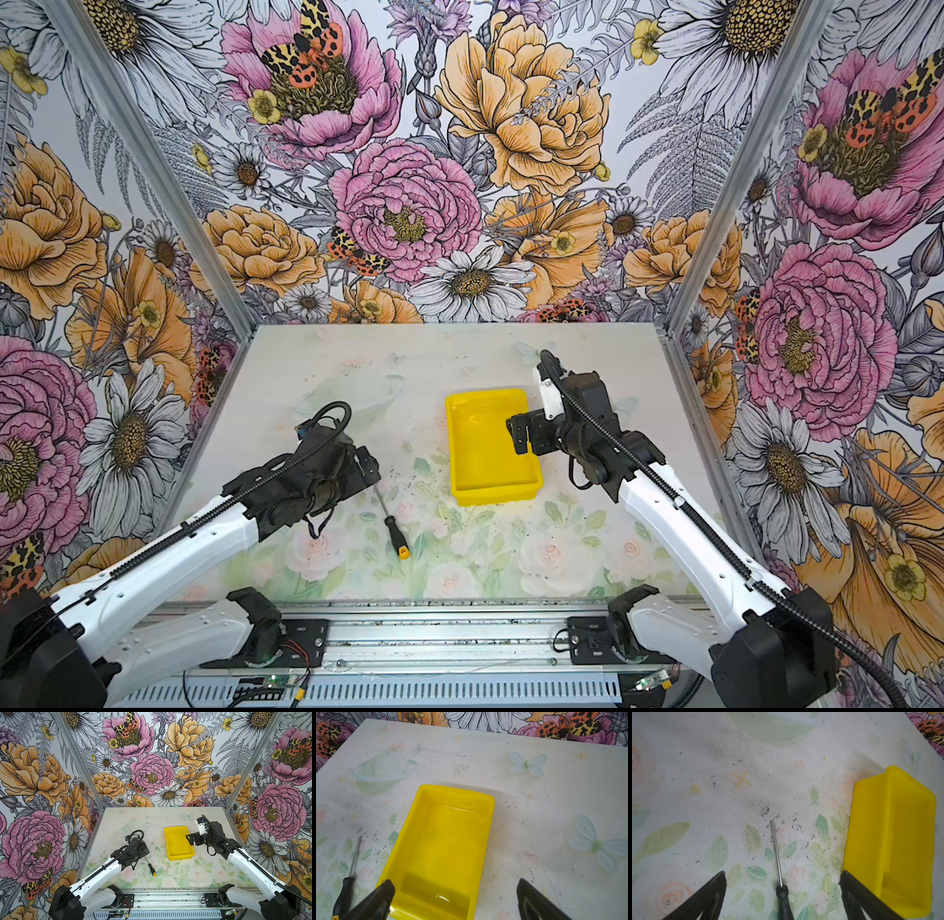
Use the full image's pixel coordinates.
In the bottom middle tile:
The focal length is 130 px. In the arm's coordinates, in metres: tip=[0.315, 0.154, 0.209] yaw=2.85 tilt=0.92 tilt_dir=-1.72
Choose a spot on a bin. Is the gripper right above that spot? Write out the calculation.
Bin: at (453, 790)
Spot straight below the gripper: (469, 878)
Offset right in the image ≈ -0.024 m
Offset up in the image ≈ 0.171 m
Image right, in the arm's axes = (cos(yaw), sin(yaw)) = (cos(2.85), sin(2.85)) = (-0.958, 0.287)
Image up, in the arm's axes = (-sin(yaw), cos(yaw)) = (-0.287, -0.958)
Move = offset right × image right + offset up × image up = -0.024 × (-0.958, 0.287) + 0.171 × (-0.287, -0.958) = (-0.026, -0.171) m
New position = tip + move = (0.315, 0.154) + (-0.026, -0.171) = (0.289, -0.017) m
Length of the move = √((-0.026)² + (-0.171)²) = 0.173 m
Lined up (within 0.02 m)? 0.173 ≥ 0.02, so no
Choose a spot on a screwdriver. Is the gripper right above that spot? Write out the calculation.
Screwdriver: at (344, 891)
Spot straight below the gripper: (469, 878)
Offset right in the image ≈ -0.292 m
Offset up in the image ≈ -0.025 m
Image right, in the arm's axes = (cos(yaw), sin(yaw)) = (cos(2.85), sin(2.85)) = (-0.958, 0.287)
Image up, in the arm's axes = (-sin(yaw), cos(yaw)) = (-0.287, -0.958)
Move = offset right × image right + offset up × image up = -0.292 × (-0.958, 0.287) + (-0.025) × (-0.287, -0.958) = (0.287, -0.060) m
New position = tip + move = (0.315, 0.154) + (0.287, -0.060) = (0.602, 0.094) m
Length of the move = √(0.287² + (-0.060)²) = 0.293 m
Lined up (within 0.02 m)? 0.293 ≥ 0.02, so no
